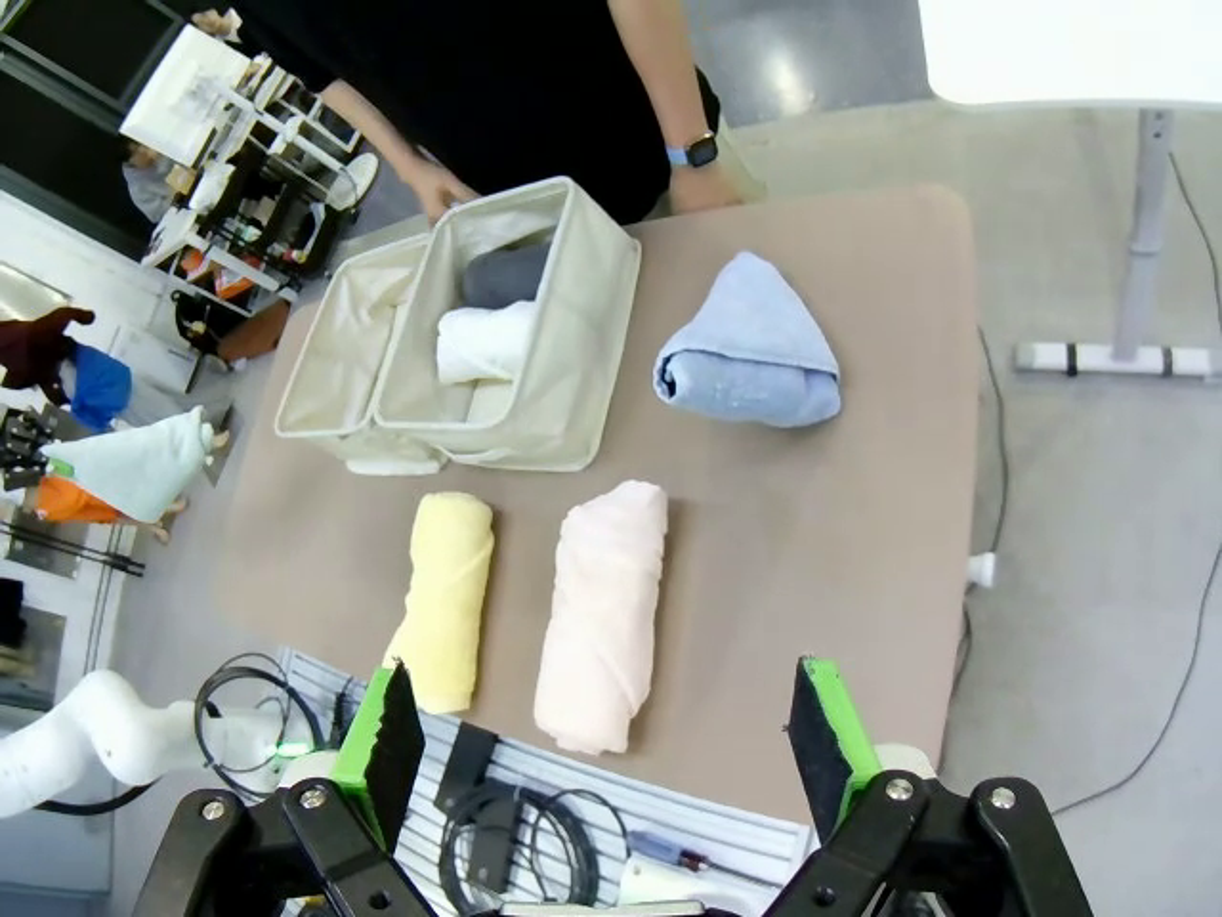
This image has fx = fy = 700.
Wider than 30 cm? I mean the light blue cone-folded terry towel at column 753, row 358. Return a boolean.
false
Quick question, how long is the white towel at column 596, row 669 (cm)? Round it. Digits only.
24
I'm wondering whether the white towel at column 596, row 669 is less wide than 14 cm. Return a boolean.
true
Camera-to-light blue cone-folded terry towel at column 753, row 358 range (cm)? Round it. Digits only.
51
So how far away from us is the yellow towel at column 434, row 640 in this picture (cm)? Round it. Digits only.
68
